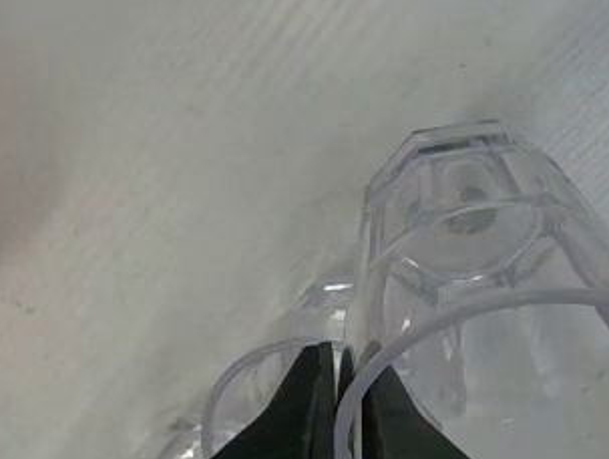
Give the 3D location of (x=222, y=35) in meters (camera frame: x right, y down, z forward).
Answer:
(-0.026, -0.061, 0.253)

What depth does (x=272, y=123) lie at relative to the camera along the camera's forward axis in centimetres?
25.9

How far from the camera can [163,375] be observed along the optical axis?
0.958 feet

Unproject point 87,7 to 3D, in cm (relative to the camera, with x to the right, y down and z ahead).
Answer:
(-6.9, -7.1, 25.8)

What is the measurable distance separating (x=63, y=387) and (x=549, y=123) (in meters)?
0.20

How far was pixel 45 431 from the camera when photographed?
0.31 m

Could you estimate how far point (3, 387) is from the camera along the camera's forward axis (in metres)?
0.31

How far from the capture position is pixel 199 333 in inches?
11.20

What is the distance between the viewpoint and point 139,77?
0.26 metres

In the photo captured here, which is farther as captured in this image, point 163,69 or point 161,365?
point 161,365

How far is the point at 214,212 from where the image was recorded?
271 millimetres

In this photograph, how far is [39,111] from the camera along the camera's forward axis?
0.27 m

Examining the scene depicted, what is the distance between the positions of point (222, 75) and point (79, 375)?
0.12m

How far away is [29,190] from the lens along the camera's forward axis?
11.03 inches

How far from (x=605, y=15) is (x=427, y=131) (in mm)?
63

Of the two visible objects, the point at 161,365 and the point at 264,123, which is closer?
the point at 264,123

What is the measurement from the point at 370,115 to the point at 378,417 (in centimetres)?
15.6

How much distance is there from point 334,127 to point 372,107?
0.01m

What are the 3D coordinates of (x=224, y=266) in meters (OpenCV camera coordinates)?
(-0.027, 0.013, 0.276)
